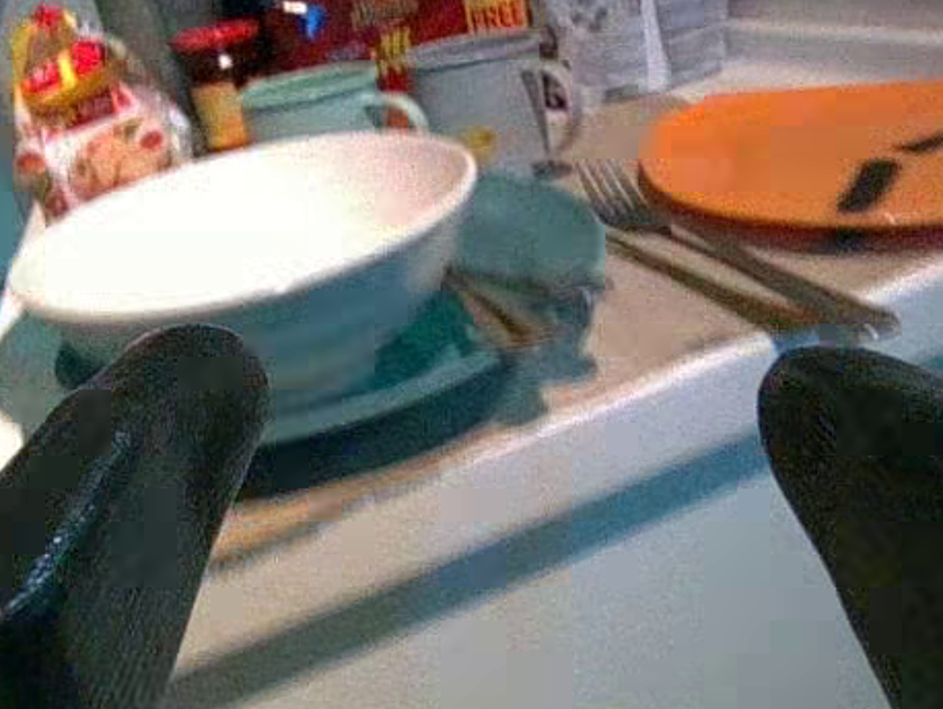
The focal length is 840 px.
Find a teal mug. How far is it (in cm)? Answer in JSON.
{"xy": [332, 95], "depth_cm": 43.2}
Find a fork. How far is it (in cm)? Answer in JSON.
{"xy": [620, 207], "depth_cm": 40.7}
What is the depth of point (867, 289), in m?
0.30
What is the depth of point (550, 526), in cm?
29.5
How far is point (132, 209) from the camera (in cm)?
32.1
